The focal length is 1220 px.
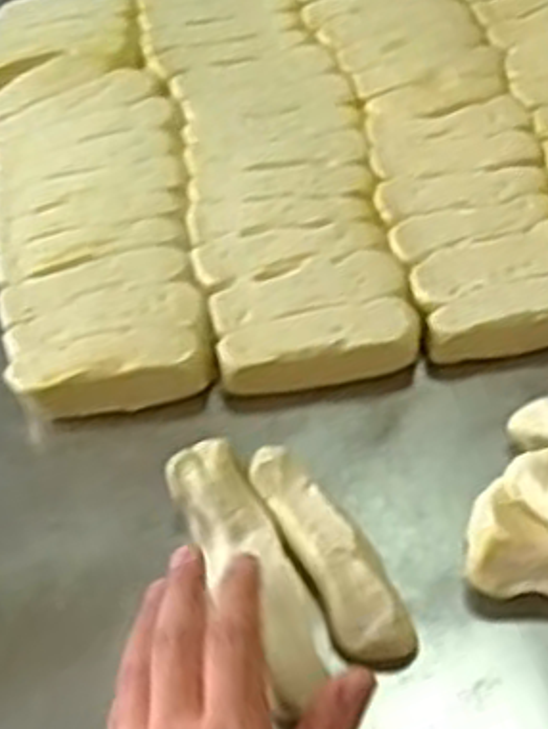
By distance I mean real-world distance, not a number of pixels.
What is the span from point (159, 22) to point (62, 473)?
339 mm

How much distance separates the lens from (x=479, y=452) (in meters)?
0.63

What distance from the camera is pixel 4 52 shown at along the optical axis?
83.1 centimetres

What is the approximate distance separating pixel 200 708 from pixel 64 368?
0.751 feet

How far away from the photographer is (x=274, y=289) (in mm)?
667

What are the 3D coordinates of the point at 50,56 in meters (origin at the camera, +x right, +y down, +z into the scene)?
(-0.146, -0.202, 0.815)

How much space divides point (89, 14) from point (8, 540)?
0.39 metres

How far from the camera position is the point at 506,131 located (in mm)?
717

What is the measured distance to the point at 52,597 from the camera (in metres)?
0.60

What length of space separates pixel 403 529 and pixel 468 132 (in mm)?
250

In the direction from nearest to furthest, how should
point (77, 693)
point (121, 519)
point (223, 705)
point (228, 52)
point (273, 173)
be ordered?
point (223, 705), point (77, 693), point (121, 519), point (273, 173), point (228, 52)

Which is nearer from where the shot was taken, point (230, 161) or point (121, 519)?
point (121, 519)

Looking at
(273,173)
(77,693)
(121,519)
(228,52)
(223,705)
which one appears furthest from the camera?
(228,52)

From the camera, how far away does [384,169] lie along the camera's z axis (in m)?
0.71

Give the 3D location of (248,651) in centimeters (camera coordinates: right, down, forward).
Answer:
(-1.0, 11.4, 49.1)

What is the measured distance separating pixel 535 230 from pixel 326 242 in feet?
0.38

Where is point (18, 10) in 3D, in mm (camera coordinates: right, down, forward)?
(-176, -245, 860)

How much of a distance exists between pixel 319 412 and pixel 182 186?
0.519ft

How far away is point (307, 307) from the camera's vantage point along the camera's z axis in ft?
2.15

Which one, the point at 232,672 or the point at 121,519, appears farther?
the point at 121,519

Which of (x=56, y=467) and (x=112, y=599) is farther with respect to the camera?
(x=56, y=467)

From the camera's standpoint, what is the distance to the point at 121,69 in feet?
2.62

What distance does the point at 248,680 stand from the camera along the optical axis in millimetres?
488
